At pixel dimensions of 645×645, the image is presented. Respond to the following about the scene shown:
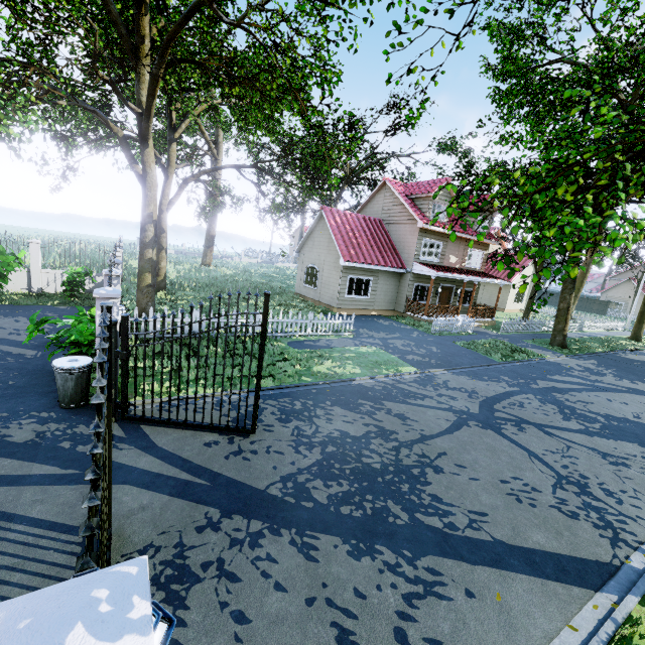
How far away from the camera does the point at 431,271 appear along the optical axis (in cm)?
2034

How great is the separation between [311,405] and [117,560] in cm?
499

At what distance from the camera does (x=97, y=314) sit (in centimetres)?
591

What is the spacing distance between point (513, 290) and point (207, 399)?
3723 centimetres

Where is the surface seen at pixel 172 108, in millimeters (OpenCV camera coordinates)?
(-7229, -10345, 15578)

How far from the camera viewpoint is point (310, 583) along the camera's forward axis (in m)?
3.80

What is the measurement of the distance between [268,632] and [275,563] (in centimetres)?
73

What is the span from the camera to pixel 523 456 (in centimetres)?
722

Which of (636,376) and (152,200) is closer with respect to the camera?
(152,200)

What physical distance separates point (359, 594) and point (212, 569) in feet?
5.72

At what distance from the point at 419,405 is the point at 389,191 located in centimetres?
1882

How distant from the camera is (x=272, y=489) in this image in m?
5.18

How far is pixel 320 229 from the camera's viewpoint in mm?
22094

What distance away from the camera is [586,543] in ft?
16.3

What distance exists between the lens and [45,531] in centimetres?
397

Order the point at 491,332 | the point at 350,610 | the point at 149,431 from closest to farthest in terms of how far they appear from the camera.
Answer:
the point at 350,610
the point at 149,431
the point at 491,332

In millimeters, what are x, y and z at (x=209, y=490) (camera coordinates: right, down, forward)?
(-1750, 2589, 4977)

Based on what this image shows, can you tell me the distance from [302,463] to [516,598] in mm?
3468

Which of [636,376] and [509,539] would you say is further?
[636,376]

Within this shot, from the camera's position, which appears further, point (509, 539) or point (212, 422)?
point (212, 422)

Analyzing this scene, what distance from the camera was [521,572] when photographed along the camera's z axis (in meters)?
4.32

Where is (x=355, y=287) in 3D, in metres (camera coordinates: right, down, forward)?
(2.12, -2.25, 20.84)

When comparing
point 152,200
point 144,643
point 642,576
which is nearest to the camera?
point 144,643
